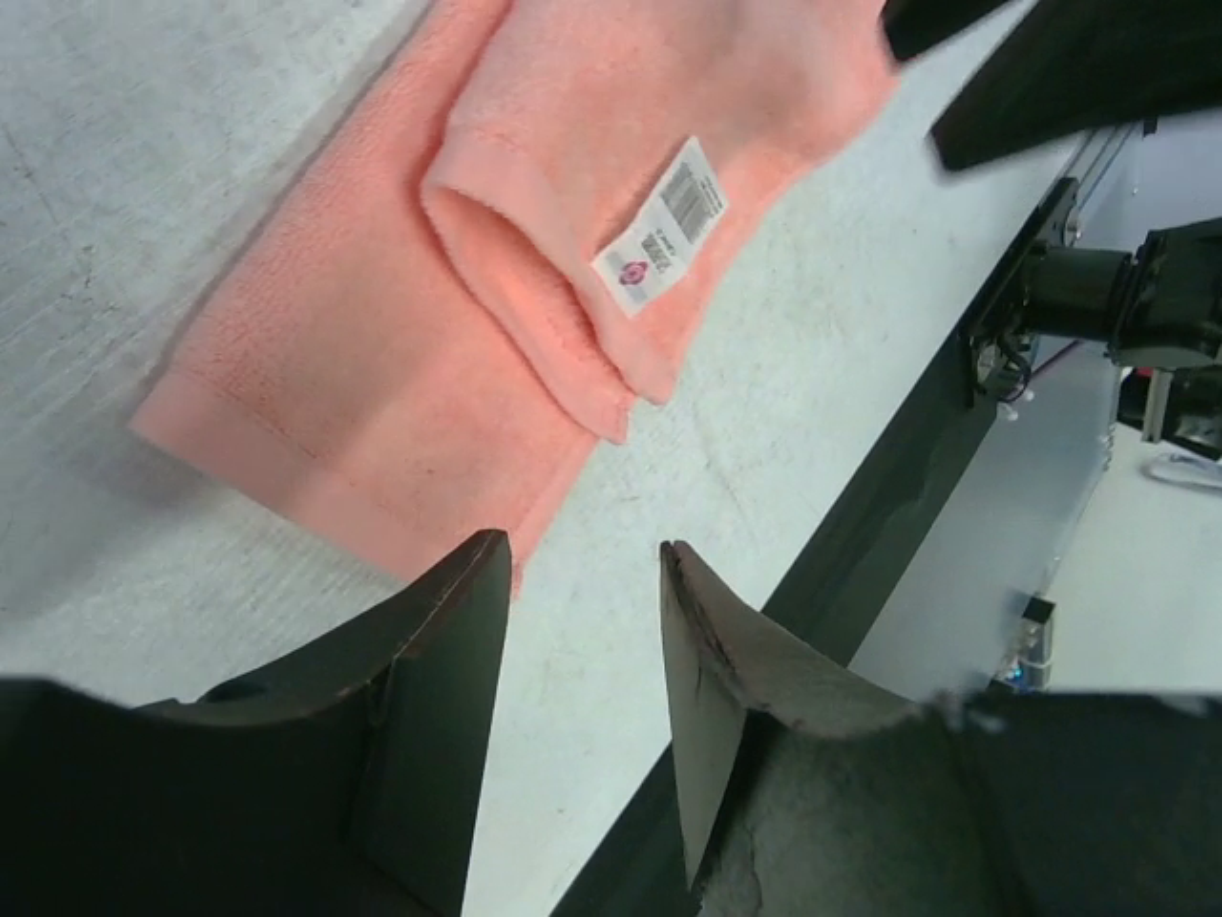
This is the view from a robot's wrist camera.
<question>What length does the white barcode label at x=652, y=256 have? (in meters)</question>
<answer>about 0.050 m</answer>
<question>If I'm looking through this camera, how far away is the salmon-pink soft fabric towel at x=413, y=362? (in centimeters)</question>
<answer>about 19.9 cm</answer>
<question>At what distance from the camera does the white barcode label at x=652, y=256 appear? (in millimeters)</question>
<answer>about 221 mm</answer>
